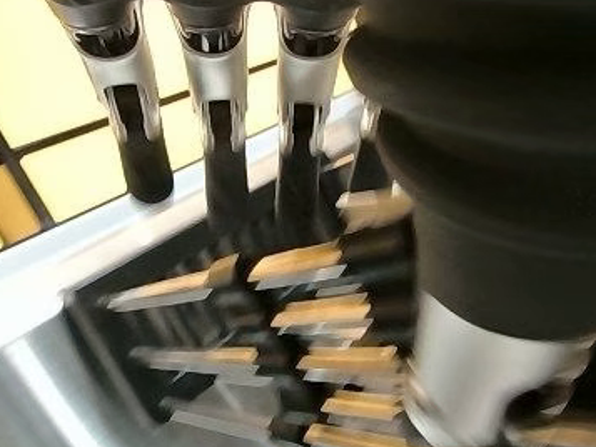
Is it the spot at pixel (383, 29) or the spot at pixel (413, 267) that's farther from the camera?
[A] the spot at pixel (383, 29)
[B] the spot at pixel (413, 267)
[B]
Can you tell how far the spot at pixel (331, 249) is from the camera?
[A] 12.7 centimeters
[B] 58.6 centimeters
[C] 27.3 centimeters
[A]
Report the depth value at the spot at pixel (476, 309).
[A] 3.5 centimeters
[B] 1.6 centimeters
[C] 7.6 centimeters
[C]
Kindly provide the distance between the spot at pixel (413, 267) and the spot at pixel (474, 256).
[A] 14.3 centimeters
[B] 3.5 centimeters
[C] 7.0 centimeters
[B]
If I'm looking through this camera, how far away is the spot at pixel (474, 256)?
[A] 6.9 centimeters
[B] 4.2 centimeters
[A]
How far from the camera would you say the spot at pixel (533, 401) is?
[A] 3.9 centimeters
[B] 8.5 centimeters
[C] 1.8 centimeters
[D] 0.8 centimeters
[B]
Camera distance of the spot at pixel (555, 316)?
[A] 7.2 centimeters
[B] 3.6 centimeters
[A]
